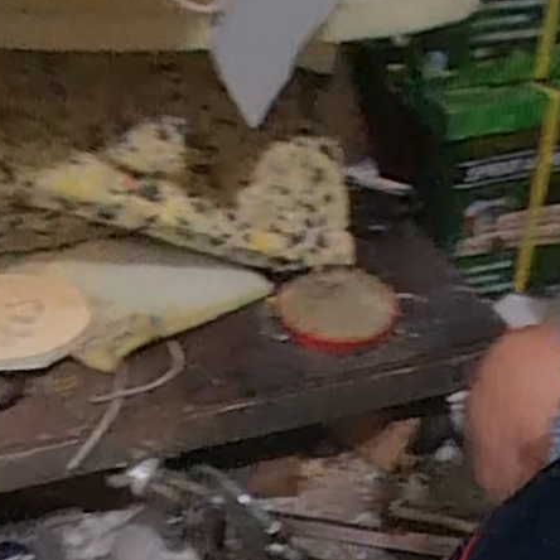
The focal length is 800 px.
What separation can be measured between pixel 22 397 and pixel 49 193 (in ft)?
0.553

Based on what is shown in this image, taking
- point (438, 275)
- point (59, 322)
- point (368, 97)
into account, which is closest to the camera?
point (59, 322)

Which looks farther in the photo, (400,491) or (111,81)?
(400,491)

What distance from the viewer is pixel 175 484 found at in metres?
0.529

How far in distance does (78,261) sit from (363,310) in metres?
0.269

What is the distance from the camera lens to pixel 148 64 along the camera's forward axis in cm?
71.8

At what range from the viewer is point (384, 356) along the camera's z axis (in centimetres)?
67.4

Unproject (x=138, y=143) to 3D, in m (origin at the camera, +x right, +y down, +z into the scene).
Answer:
(-0.125, -0.121, 0.701)

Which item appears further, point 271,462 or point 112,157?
point 271,462

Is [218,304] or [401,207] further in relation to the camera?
[401,207]

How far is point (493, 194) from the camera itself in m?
0.927

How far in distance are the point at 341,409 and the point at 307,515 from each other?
0.137m

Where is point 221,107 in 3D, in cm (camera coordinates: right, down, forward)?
(-5.8, -16.7, 78.1)

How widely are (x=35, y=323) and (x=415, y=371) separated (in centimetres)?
32.6

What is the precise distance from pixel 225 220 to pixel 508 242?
0.422 meters

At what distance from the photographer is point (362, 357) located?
666mm

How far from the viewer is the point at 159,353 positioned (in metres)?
0.664

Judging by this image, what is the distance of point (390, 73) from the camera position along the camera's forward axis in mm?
824

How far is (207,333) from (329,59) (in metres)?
0.279

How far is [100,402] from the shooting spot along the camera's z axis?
62.2 centimetres

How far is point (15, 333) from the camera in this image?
0.655 meters

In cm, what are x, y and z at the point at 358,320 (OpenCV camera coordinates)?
(6.7, 3.5, 68.9)

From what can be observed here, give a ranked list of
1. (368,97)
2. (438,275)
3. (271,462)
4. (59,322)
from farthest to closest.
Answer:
(438,275) → (368,97) → (271,462) → (59,322)
